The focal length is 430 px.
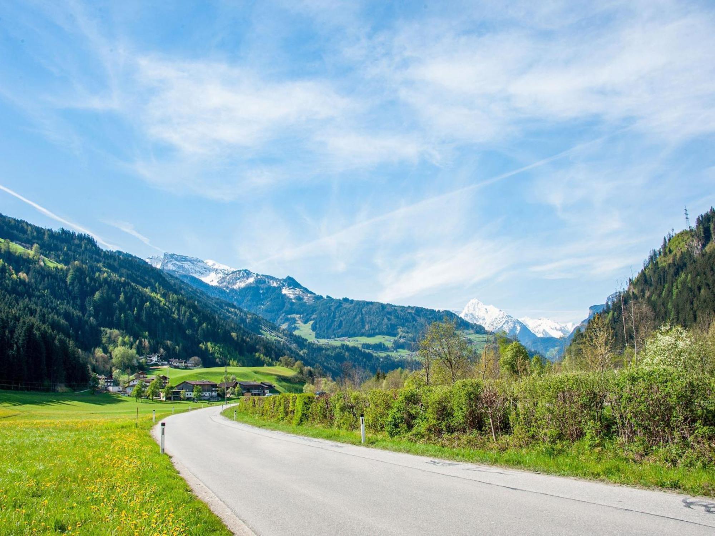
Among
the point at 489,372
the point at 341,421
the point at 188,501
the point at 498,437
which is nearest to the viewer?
the point at 188,501

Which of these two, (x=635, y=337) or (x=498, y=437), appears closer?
(x=498, y=437)

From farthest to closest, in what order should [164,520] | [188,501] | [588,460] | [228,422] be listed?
[228,422] → [588,460] → [188,501] → [164,520]

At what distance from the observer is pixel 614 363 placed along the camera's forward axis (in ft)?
209

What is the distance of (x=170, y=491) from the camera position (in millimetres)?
10336

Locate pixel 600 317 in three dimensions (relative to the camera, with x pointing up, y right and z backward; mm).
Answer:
(-6773, 32941, -58969)

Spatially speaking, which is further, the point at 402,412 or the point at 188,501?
the point at 402,412

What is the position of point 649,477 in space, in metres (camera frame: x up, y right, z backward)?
(-4.55, 6.33, -9.43)

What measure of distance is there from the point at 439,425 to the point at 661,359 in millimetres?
15246

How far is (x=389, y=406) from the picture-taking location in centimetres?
2125

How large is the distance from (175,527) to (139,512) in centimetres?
161

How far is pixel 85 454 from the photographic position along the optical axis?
1574 centimetres

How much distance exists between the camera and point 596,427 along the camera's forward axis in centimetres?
1221

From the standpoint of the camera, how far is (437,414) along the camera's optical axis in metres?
17.7

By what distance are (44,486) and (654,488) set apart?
1324cm

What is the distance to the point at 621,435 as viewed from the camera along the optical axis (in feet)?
38.2

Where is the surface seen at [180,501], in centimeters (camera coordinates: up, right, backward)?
(-506, -384, -941)

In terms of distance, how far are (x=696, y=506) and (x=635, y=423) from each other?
4089mm

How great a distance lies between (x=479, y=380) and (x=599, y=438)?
509 cm

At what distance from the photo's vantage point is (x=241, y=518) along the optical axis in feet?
27.5

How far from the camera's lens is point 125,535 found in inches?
257

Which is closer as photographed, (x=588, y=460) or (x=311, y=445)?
(x=588, y=460)

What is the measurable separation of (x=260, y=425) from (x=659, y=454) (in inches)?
1217
